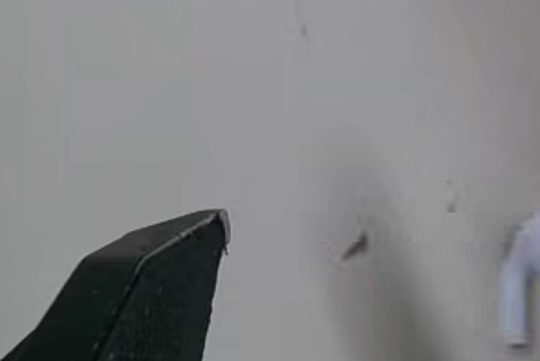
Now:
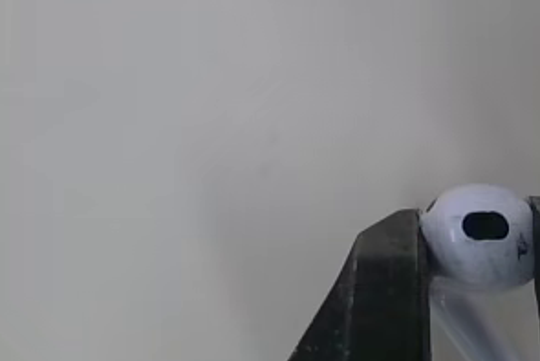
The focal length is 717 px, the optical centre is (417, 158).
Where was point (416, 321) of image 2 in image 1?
on the gripper
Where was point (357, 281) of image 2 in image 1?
on the gripper
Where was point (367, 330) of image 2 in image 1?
on the gripper
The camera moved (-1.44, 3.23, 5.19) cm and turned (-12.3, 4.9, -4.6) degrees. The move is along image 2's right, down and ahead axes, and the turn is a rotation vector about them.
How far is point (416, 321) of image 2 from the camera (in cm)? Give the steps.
Same point in image 1: it moves with the camera, so can't triangulate
Depth ~ 7.0 cm
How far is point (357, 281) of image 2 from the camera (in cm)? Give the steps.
Same point in image 1: it moves with the camera, so can't triangulate
Depth ~ 7.6 cm
